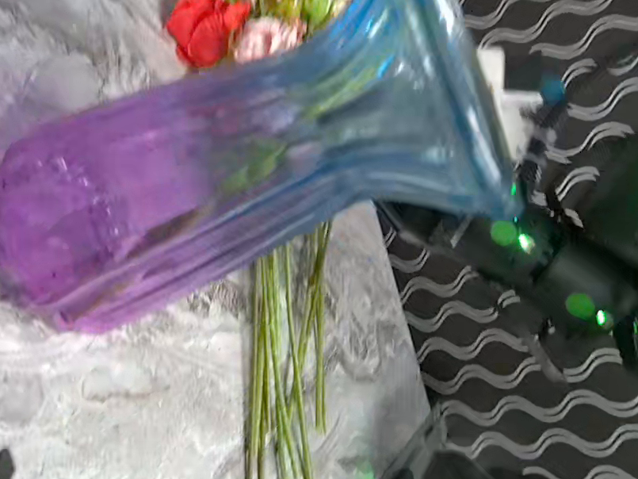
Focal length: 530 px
What's the camera's distance to the spot at <339, 66>?
16.3 cm
How far off is the spot at <204, 193> from the spot at <339, 66>?
6.7 cm
Which of these two is further from the camera: the spot at <545, 417>, the spot at <328, 340>?
The spot at <545, 417>
Tell me the distance from the camera to the spot at <571, 296>.
37.3 cm
